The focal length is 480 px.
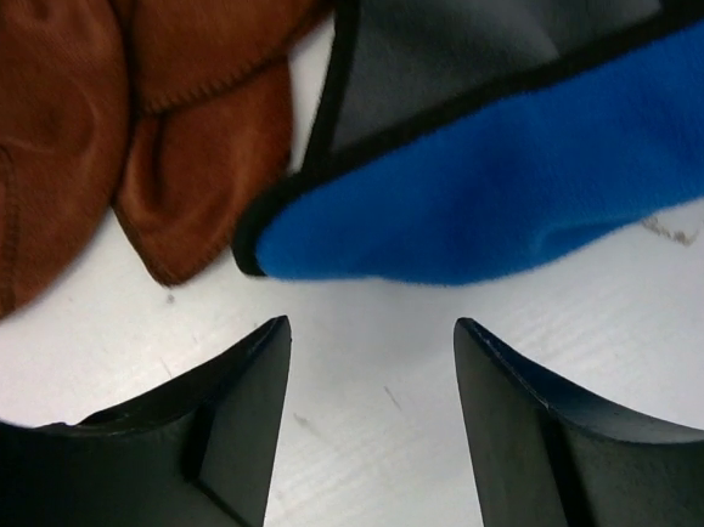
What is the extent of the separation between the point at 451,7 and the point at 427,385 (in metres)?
0.153

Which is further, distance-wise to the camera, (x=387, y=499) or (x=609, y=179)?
(x=387, y=499)

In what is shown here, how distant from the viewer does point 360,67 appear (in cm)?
18.8

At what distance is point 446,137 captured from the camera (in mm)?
179

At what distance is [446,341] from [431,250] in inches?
1.85

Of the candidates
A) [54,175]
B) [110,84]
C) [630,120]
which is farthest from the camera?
[54,175]

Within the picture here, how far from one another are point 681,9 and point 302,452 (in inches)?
9.07

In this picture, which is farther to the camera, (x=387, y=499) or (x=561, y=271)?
(x=387, y=499)

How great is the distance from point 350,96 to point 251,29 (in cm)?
4.5

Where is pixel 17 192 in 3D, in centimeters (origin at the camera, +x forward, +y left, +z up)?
(21.1, 14.4, 3.1)

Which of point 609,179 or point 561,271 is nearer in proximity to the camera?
point 609,179

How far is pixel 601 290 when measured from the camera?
19.6cm

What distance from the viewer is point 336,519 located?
0.727 feet

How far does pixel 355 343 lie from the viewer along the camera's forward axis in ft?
0.693

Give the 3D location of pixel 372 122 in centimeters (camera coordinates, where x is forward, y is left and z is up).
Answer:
(19.1, -0.8, 5.6)

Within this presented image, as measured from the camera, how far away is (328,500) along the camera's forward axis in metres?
0.221

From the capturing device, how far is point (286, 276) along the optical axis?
18.0cm

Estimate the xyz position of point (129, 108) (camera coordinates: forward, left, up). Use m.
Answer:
(0.191, 0.087, 0.061)

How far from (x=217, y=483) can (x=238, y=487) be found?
1.5 centimetres

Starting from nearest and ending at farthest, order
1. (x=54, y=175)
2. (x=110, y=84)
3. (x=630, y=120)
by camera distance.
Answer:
(x=630, y=120)
(x=110, y=84)
(x=54, y=175)

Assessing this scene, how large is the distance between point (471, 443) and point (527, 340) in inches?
3.54

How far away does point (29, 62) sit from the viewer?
6.81 inches

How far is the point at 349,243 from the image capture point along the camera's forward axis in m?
0.179
